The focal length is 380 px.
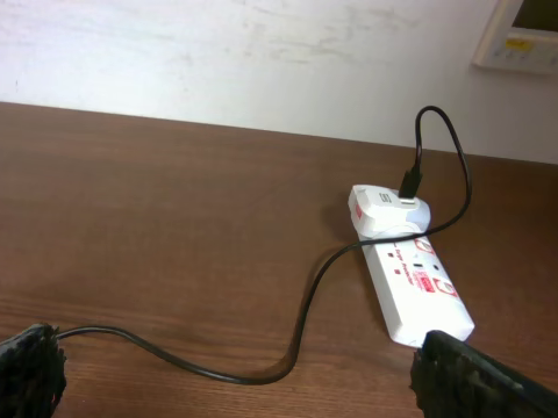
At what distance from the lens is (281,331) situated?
29.9 cm

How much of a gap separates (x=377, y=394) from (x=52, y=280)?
0.267 metres

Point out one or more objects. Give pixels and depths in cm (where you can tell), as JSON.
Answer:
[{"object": "white wall panel", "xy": [545, 33], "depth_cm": 56.7}, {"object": "socket", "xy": [414, 285], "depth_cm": 33.0}, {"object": "cable", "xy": [306, 304]}]

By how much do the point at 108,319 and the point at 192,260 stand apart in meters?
0.092

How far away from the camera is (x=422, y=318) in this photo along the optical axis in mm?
304

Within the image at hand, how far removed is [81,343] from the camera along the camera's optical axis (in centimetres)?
25.8

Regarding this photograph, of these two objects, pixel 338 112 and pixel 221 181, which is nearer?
pixel 221 181

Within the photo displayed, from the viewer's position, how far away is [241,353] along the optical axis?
0.276 m

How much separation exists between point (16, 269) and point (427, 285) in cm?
35.0

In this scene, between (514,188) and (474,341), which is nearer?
(474,341)

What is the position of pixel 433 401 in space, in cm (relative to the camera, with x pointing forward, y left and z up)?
(9.3, -3.6, -4.6)

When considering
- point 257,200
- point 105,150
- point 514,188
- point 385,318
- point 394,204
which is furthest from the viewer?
point 514,188

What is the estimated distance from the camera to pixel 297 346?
0.289 metres

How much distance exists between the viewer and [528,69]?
594 mm

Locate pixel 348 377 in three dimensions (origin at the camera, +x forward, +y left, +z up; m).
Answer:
(0.277, -0.049, -0.122)

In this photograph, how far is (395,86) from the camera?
1.964ft

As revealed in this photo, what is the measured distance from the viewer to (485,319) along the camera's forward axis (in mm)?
350

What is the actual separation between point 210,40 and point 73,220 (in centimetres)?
33.0
